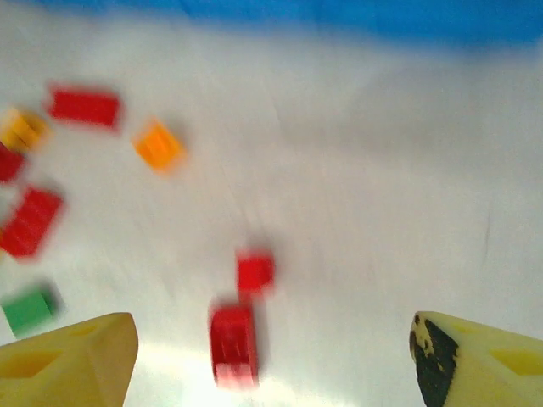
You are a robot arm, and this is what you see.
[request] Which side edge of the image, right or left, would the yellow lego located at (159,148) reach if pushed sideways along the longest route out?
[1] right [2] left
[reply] 1
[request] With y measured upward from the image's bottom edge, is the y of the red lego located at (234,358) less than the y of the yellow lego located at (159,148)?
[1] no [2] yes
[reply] 2
